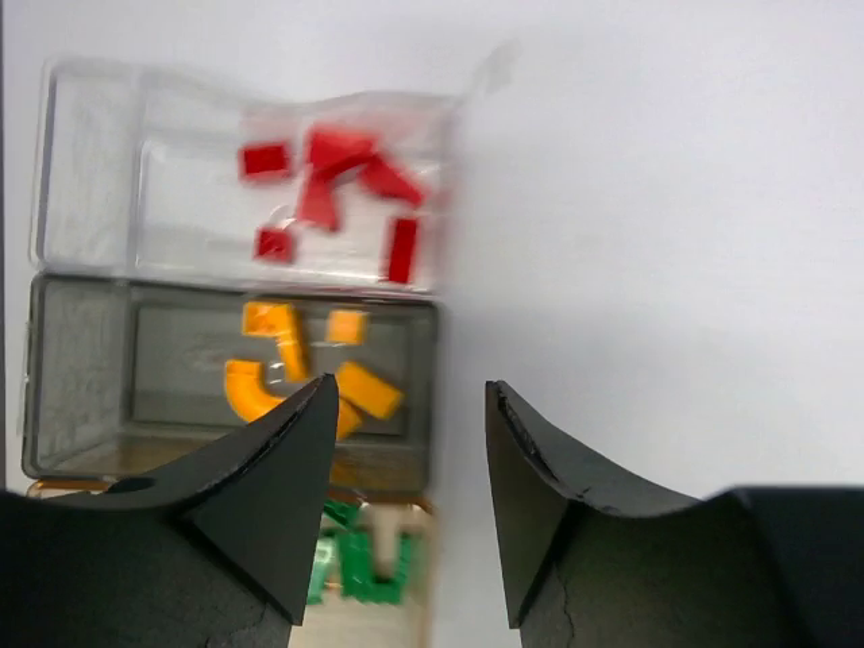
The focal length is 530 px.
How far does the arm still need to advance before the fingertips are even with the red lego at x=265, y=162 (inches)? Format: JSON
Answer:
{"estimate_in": 5.7}
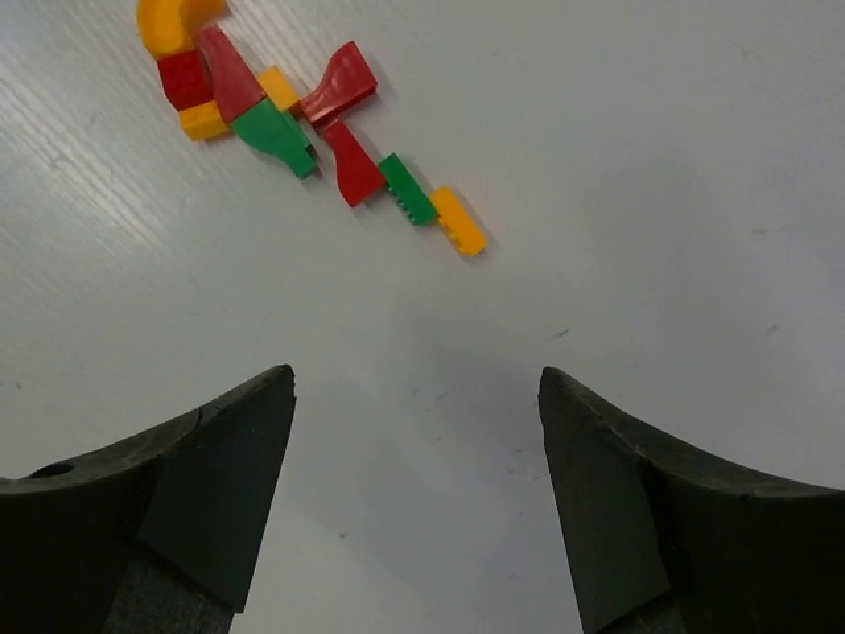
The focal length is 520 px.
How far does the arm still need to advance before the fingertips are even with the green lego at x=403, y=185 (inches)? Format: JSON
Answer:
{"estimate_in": 3.9}
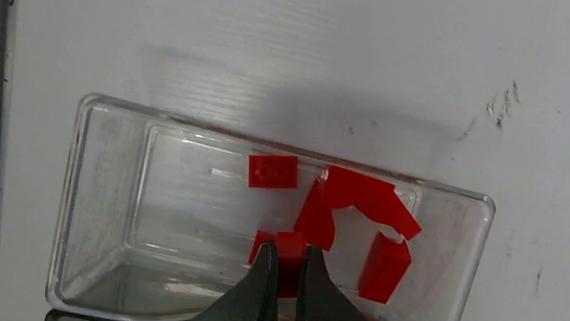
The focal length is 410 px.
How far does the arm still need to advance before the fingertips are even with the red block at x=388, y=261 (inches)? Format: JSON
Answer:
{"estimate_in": 1.2}
